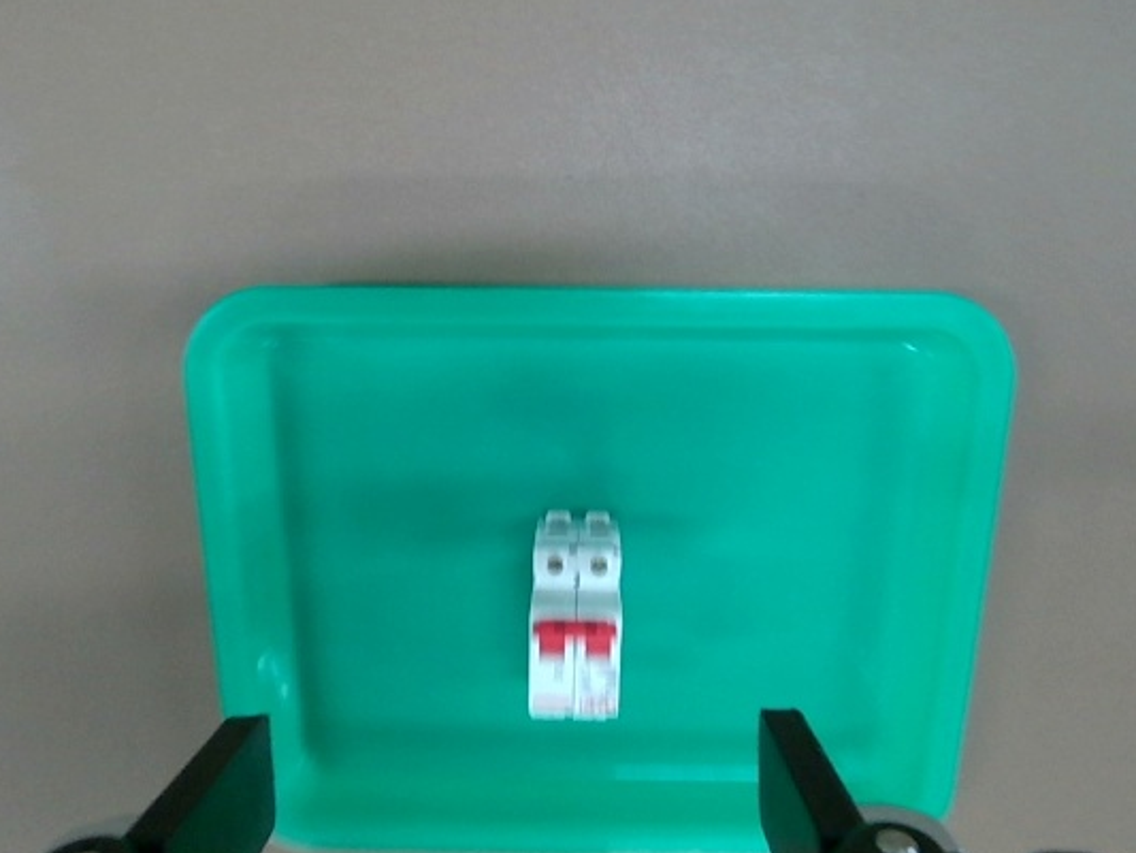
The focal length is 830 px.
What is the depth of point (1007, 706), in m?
0.382
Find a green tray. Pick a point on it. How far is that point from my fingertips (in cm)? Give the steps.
Where the fingertips would meet: pixel (515, 726), depth ≈ 16.4 cm
Green tray: pixel (789, 453), depth ≈ 35.4 cm
Forward = object depth − fingertip depth = 35.4 − 16.4 = 19.0 cm
Right of the fingertips ≈ 10.5 cm
Down from the fingertips ≈ -4.8 cm
Total distance = √(forward² + right² + down²) = √(19.0² + 10.5² + (-4.8)²) = 22.2 cm
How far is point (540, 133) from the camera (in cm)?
32.2
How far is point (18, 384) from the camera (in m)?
0.353
